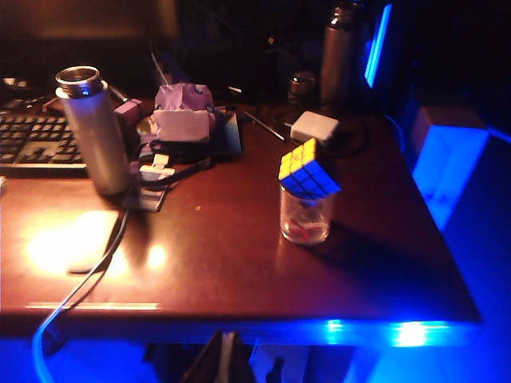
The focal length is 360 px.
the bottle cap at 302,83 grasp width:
0.059 metres
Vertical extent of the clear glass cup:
0.080 metres
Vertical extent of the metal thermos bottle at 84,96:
0.194 metres
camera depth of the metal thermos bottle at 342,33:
0.718 metres
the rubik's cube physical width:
0.065 metres
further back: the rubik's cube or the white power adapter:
the white power adapter
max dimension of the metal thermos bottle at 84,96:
0.204 metres
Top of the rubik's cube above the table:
0.147 metres
